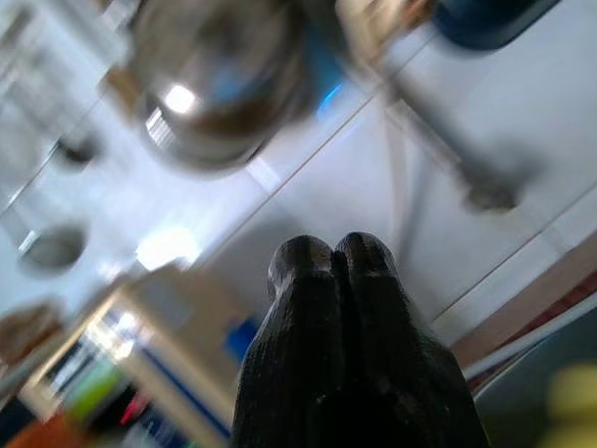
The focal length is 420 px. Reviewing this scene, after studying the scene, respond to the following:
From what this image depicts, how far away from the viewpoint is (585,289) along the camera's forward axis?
14.84 inches

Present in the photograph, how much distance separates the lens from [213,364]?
334 mm

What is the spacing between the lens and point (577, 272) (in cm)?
40.7

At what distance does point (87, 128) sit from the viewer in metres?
0.52

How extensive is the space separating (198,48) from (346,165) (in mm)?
207

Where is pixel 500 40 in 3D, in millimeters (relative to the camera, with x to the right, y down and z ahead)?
(212, -193, 424)

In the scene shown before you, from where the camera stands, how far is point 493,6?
0.39 metres

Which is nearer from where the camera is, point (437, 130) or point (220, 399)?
point (220, 399)

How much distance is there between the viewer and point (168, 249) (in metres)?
0.53

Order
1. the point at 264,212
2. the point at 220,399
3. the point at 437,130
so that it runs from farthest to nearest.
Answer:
the point at 264,212 → the point at 437,130 → the point at 220,399

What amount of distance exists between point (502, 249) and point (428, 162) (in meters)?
0.13

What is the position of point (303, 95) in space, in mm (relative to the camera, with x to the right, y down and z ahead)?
(5, -131, 420)

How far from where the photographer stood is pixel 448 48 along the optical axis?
0.44 metres

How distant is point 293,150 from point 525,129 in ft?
0.84

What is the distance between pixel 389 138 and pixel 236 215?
0.21 m

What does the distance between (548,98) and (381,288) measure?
46.3cm

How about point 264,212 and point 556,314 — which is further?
point 264,212

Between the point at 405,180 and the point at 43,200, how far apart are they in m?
0.47

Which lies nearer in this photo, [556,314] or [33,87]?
[556,314]

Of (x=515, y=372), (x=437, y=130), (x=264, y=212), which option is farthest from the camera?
(x=264, y=212)

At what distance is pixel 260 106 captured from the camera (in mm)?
383

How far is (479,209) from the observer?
1.491ft

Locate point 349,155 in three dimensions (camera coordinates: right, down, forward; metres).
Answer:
(0.060, -0.079, 0.477)
